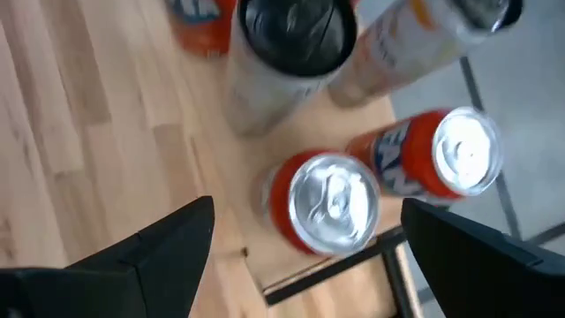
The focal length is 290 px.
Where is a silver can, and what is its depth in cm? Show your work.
Pixel: (319, 200)
Edge pixels: (319, 152), (319, 253)
Size in pixels = 253 - 152 = 101 px
True size ≈ 5.5 cm
Depth = focal length * true size / size in pixels = 290 * 5.5 / 101 = 15.8 cm
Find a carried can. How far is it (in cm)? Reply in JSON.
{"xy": [426, 31], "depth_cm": 16.5}
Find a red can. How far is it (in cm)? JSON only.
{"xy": [199, 17], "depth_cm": 19.3}
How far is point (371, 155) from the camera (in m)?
0.235
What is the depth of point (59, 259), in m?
0.344
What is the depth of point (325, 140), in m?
0.289
